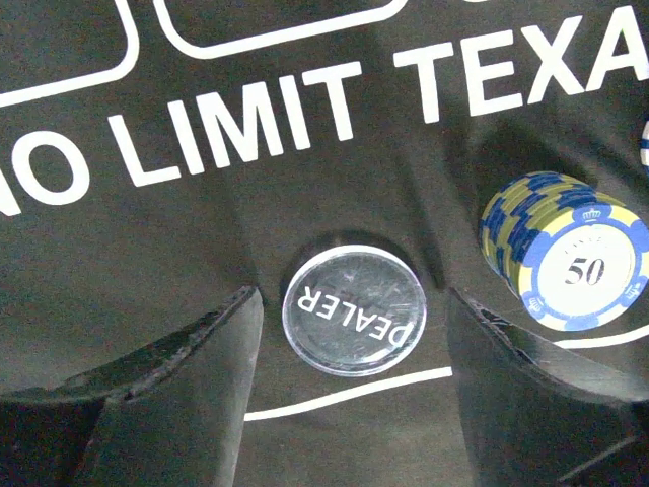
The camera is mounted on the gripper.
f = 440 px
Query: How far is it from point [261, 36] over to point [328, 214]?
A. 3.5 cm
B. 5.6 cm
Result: B. 5.6 cm
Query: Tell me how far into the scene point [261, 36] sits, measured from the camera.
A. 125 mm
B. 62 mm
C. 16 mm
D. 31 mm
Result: A. 125 mm
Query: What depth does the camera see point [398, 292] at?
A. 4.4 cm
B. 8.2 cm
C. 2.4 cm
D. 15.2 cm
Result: D. 15.2 cm
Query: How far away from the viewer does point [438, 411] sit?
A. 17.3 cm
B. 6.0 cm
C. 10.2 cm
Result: A. 17.3 cm
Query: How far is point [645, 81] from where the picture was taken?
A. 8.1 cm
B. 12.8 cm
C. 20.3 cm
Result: B. 12.8 cm
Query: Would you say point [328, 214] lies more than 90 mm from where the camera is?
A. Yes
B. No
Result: A. Yes
